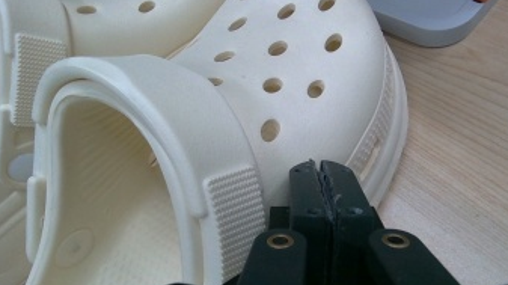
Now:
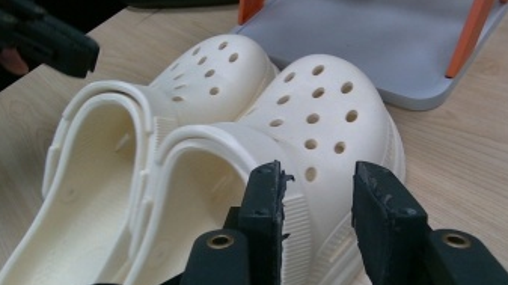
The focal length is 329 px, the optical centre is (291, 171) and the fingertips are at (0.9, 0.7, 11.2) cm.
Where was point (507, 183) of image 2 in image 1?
out of view
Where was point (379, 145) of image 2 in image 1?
[373, 83]
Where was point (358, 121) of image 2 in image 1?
[342, 50]
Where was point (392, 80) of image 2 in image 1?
[401, 3]
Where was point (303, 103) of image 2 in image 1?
[265, 27]
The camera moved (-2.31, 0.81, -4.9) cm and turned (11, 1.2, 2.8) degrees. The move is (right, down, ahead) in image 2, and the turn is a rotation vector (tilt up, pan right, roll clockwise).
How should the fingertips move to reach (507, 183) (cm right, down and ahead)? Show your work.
In image 1: out of view, so can't triangulate
Depth ≈ 20.4 cm
Right of the camera = (x - centre x) * depth / focal length = (507 - 291) * 20.4 / 329 = 13.4 cm
Down from the camera = (y - centre y) * depth / focal length = (183 - 171) * 20.4 / 329 = 0.7 cm
From the fingertips = (right, down, depth) - fingertips = (13.4, 0.7, 20.4) - (0.9, 0.7, 11.2) = (12.5, 0.0, 9.2) cm
Between the fingers? no
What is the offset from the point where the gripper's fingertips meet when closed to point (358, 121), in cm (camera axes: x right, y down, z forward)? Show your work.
In image 1: (342, 50)
Lens distortion: small
Corrected for the turn = (342, 50) rotated by (-11, -1.2, -2.8) degrees = (328, 116)
Disparity in x = 328 - 358 = -30 px
Pixels from centre = 328 - 291 = 37 px
Depth = (focal length * move right - pixels from centre * move ahead) / disparity = (329 * (-2.31) - 37 * (-4.9)) / (-30) = (-759.99 - (-181.3)) / (-30) = -578.69 / (-30) = 19.3 cm
Right of the camera = (x - centre x) * depth / focal length = (358 - 291) * 19.3 / 329 = 3.9 cm
Down from the camera = (y - centre y) * depth / focal length = (121 - 171) * 19.3 / 329 = -2.9 cm
From the fingertips = (right, down, depth) - fingertips = (3.9, -2.9, 19.3) - (0.9, 0.7, 11.2) = (3.0, -3.6, 8.1) cm
Between the fingers? no
